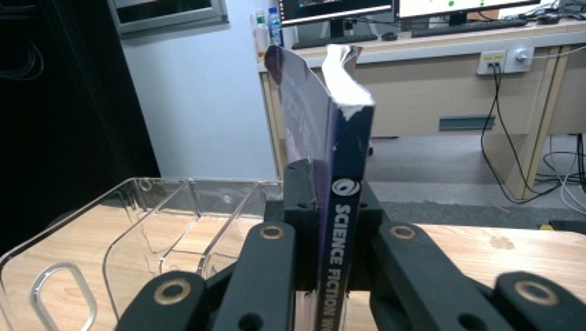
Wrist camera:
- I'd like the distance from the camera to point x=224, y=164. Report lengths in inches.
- 70.4 inches
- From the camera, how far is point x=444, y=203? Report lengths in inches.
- 56.5 inches
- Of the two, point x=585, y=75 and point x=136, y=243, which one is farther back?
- Point x=585, y=75
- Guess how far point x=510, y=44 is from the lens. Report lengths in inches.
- 43.8 inches
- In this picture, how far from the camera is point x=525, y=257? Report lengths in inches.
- 13.4 inches
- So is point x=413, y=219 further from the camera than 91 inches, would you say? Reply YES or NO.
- NO
